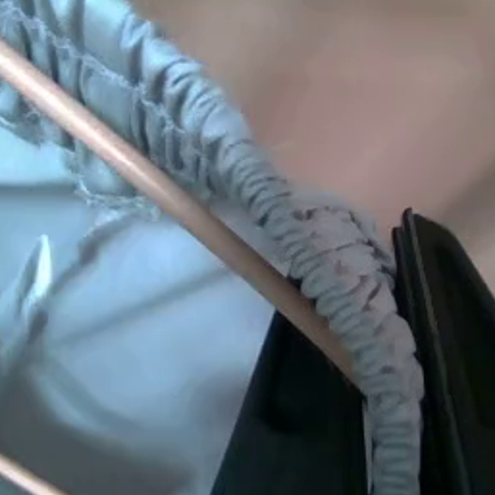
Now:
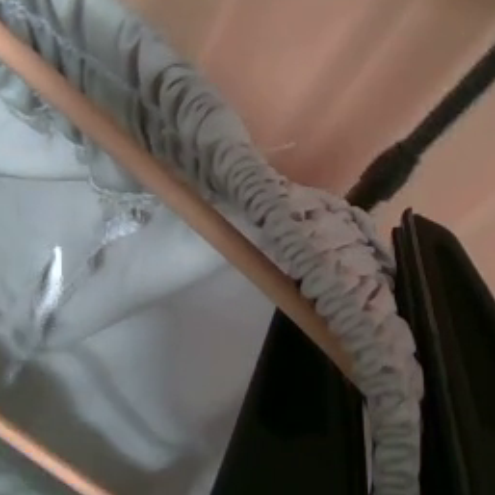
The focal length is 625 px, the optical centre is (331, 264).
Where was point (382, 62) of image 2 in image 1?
[451, 182]
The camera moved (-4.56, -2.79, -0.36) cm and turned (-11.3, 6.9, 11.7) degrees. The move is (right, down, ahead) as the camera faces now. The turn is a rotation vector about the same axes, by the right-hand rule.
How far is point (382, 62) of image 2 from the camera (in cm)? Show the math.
In image 1: (451, 182)
Lens distortion: small
Corrected for the turn = (451, 182) rotated by (11.3, -6.9, -11.7) degrees = (346, 38)
Disparity in x = 346 - 382 = -36 px
Pixels from centre = 346 - 331 = 15 px
Depth = (focal length · move right - pixels from centre · move ahead) / disparity = (625 · (-4.56) - 15 · (-0.36)) / (-36) = (-2850 - (-5.4)) / (-36) = -2844.6 / (-36) = 79.0 cm
